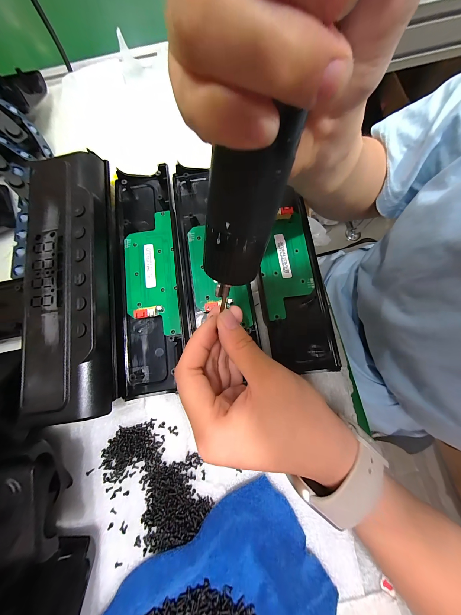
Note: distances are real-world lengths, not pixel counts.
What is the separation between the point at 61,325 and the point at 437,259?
0.307 metres

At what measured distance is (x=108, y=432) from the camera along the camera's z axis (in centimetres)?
20.7

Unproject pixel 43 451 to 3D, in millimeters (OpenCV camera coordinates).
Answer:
(-147, 113, 172)

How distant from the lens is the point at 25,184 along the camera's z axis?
0.838 ft

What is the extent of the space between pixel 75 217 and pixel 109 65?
28.2 centimetres

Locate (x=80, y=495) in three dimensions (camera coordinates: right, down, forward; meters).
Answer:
(-0.134, 0.168, 0.196)

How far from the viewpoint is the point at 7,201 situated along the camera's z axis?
0.256 m

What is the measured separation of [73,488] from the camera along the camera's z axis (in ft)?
0.641

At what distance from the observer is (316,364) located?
0.704ft

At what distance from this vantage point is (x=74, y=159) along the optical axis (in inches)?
8.31

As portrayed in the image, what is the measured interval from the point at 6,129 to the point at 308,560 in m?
0.511

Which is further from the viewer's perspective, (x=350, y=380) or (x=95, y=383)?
(x=350, y=380)

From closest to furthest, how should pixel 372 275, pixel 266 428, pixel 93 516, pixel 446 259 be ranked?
pixel 266 428 → pixel 446 259 → pixel 93 516 → pixel 372 275

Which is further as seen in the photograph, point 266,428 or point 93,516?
point 93,516

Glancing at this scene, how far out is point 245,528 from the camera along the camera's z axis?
18.7 cm

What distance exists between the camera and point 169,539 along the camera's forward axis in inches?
7.30

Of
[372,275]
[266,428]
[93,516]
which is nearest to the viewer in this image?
[266,428]

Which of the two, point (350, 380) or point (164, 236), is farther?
point (164, 236)

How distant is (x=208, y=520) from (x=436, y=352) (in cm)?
23.6

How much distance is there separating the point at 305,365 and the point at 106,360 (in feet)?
0.595

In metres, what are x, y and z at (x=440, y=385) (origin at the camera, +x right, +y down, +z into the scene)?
(0.172, 0.064, 0.179)

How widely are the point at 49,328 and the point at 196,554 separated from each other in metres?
0.219

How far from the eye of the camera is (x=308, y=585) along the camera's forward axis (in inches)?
6.92
